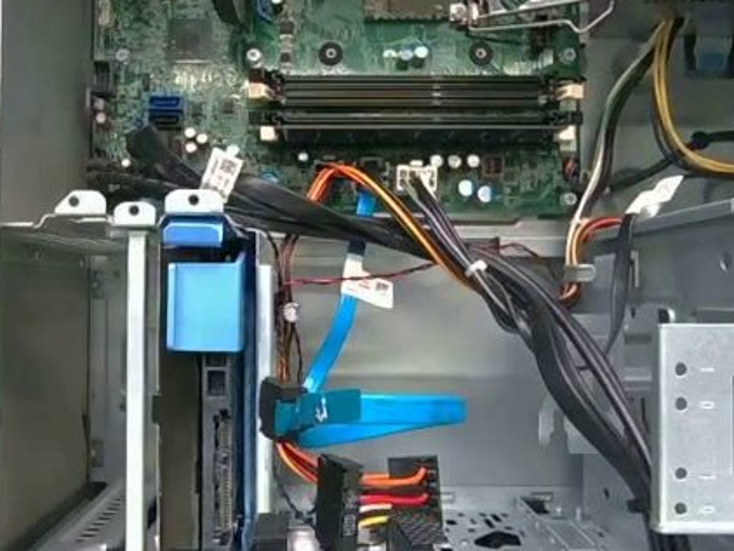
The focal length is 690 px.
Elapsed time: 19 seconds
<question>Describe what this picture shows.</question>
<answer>The picture shows the inside of a desktop computer, with a green circuit board at the top, bundles of black and coloured cables, a flat blue cable, and a blue plastic bracket on the left.</answer>
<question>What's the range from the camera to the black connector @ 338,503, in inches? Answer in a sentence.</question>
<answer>Along the camera's viewing axis, the black connector @ 338,503 is 7 in out.</answer>
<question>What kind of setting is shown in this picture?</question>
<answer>It is the inside of an open metal computer case.</answer>
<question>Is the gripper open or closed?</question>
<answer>No gripper can be seen in the photo, so it's not possible to tell.</answer>
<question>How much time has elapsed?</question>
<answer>19 seconds</answer>
